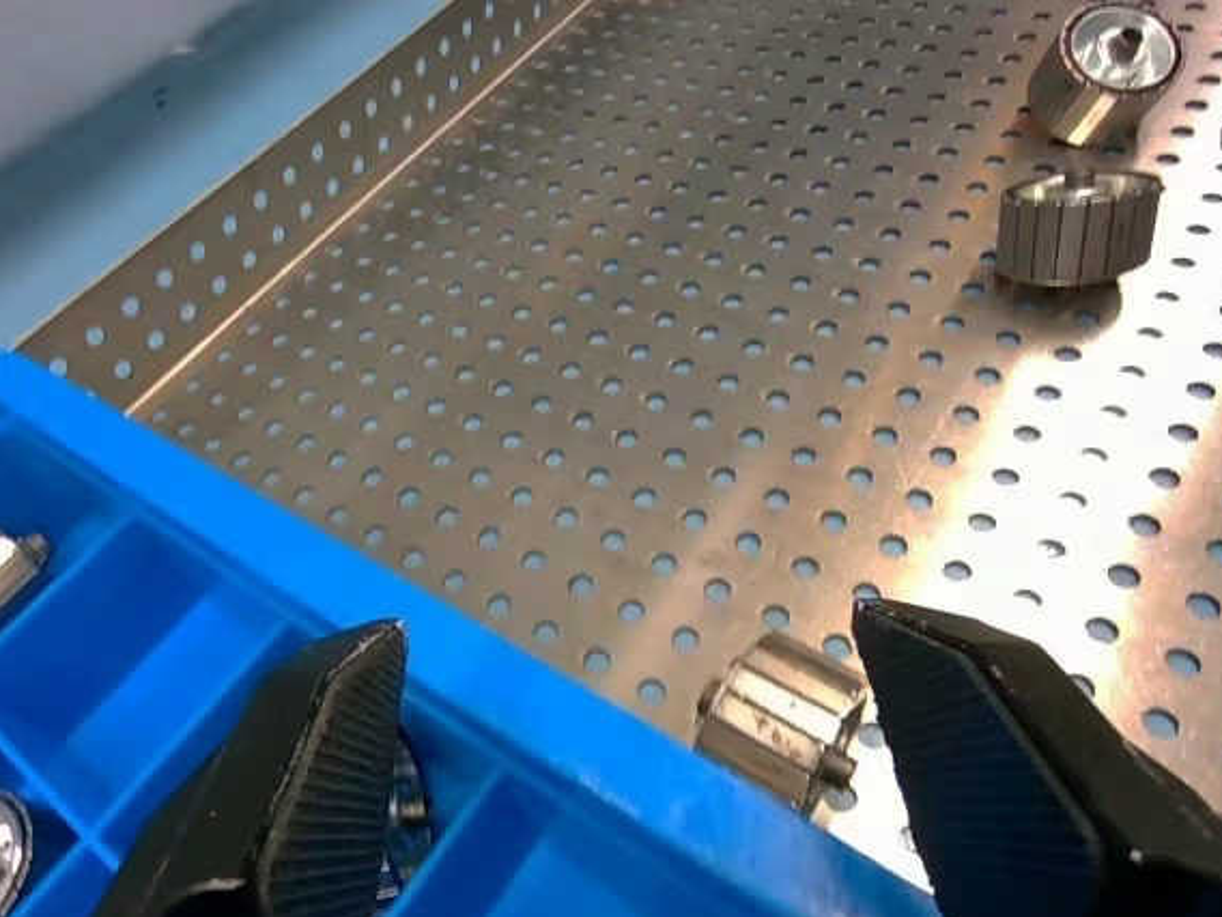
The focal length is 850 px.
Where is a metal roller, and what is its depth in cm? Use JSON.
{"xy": [1072, 227], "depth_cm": 23.3}
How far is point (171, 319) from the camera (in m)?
0.303
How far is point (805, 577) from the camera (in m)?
0.213
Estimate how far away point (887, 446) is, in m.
0.232
